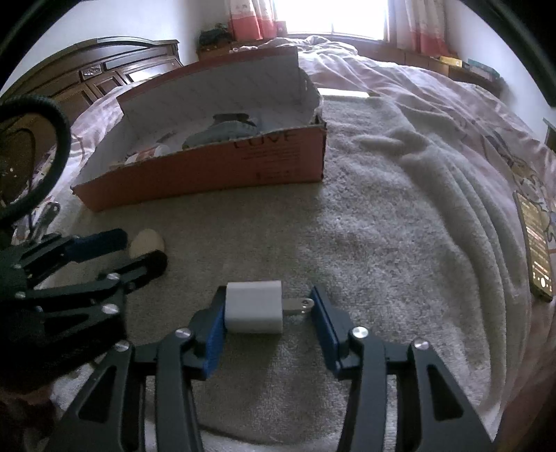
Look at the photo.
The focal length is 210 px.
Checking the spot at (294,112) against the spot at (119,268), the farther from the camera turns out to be the spot at (294,112).
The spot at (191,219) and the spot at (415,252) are 17.2 cm apart.
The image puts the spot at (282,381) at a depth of 9.6 cm.
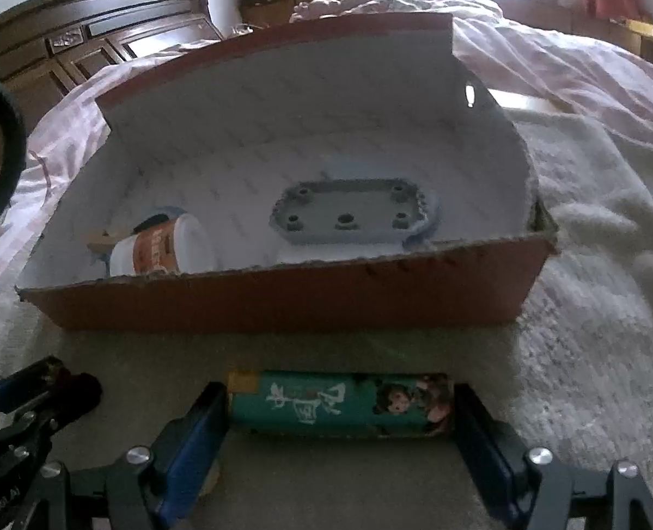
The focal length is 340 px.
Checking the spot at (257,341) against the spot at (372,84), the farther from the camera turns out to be the spot at (372,84).
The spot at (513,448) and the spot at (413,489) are 4.4 cm apart.
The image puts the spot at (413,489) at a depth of 9.4 cm.
